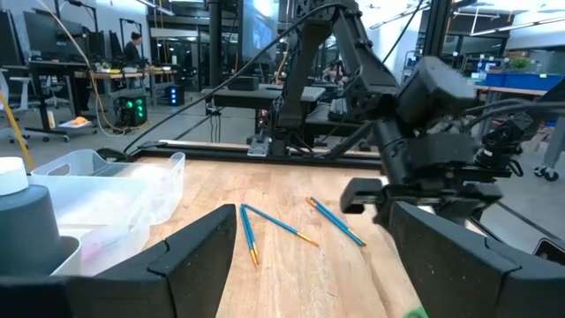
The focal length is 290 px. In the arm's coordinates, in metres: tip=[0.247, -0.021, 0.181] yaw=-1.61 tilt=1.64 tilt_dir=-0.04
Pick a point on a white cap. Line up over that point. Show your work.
White cap: pixel (14, 184)
Spot straight below the gripper: below the picture
Offset right in the picture ≈ -0.213 m
Offset up in the picture ≈ 0.101 m
Picture right, in the arm's axes = (cos(yaw), sin(yaw)) = (cos(-1.61), sin(-1.61)) = (-0.039, -0.999)
Picture up, in the arm's axes = (-sin(yaw), cos(yaw)) = (0.999, -0.039)
Move = offset right * picture right + offset up * picture up = -0.213 * (-0.039, -0.999) + 0.101 * (0.999, -0.039) = (0.109, 0.209) m
New position = tip + move = (0.247, -0.021) + (0.109, 0.209) = (0.356, 0.188) m
Distance to move = sqrt(0.109^2 + 0.209^2) = 0.236 m
Lined up to begin with (within 0.02 m)? 0.236 >= 0.02, so no
